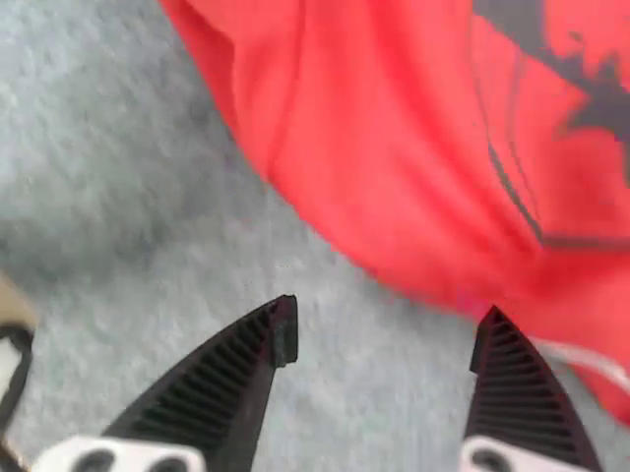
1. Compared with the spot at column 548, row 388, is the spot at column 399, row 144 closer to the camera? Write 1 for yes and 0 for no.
0
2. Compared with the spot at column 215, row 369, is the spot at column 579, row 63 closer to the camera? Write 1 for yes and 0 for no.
0
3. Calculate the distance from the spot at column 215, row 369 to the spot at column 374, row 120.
Around 4.3 inches, point to point.
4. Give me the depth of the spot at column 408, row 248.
Its depth is about 7.0 inches.
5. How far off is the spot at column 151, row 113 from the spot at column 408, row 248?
Approximately 4.3 inches.
